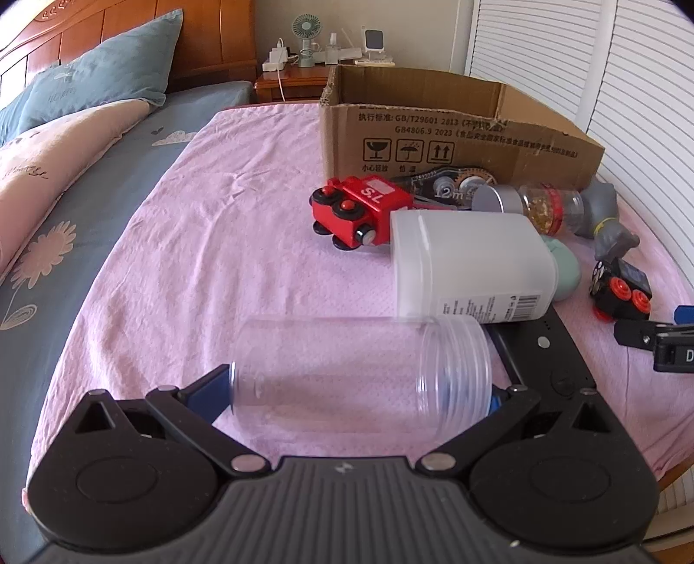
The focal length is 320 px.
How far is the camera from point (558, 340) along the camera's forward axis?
0.153 meters

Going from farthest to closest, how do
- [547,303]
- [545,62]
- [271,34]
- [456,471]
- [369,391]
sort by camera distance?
[271,34], [545,62], [547,303], [369,391], [456,471]

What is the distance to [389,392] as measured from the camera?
0.118 m

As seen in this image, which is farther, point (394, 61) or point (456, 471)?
point (394, 61)

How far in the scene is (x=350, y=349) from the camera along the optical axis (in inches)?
4.84

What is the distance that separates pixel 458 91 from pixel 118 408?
498 mm

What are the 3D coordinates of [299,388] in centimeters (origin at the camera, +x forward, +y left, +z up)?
(11.3, 1.6, -3.5)

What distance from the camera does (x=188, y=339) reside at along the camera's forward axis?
16.4 cm

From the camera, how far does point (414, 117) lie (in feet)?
0.646

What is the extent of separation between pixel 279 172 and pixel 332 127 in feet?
0.300

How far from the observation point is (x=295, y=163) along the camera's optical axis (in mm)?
292

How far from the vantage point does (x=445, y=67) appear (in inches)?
42.55

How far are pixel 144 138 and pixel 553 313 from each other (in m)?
0.811

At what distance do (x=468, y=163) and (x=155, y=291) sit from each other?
0.795 ft

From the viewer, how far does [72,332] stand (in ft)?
0.528

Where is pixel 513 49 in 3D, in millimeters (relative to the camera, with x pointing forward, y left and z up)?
(706, -546, 774)

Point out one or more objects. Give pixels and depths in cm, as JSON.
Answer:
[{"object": "pink sheet", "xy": [207, 243], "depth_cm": 21.5}, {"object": "white container", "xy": [467, 268], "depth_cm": 13.8}, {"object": "red toy train", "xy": [360, 211], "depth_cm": 18.1}, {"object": "open cardboard box", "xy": [456, 133], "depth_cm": 20.4}, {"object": "cluttered nightstand", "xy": [303, 74], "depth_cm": 81.9}, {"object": "black power bank", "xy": [559, 348], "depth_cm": 14.9}]

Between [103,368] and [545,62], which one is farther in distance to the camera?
[545,62]
